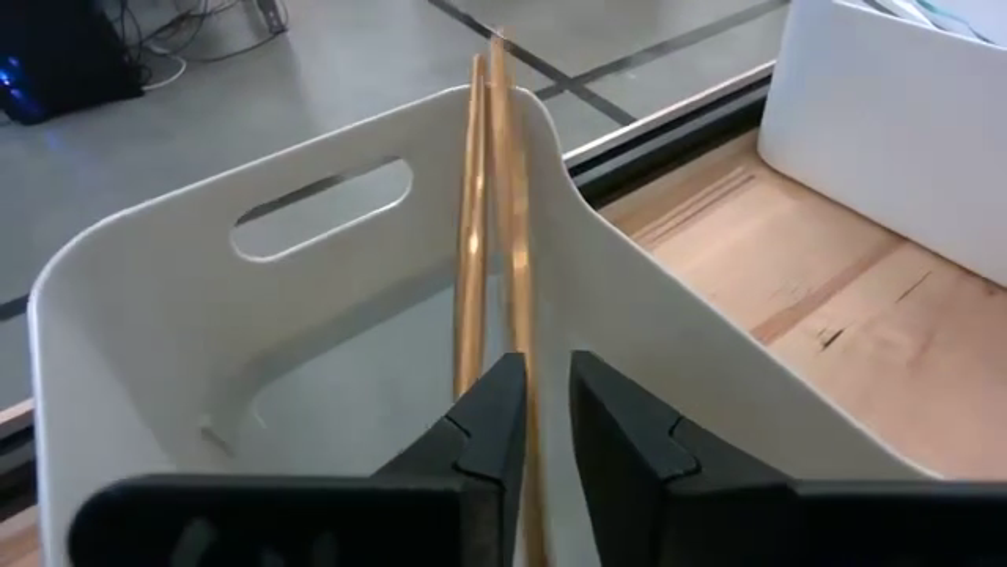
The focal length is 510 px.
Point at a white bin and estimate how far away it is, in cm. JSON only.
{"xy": [886, 118], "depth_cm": 20.1}
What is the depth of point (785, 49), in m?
0.22
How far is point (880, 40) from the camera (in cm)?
18.8
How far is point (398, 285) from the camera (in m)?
0.19
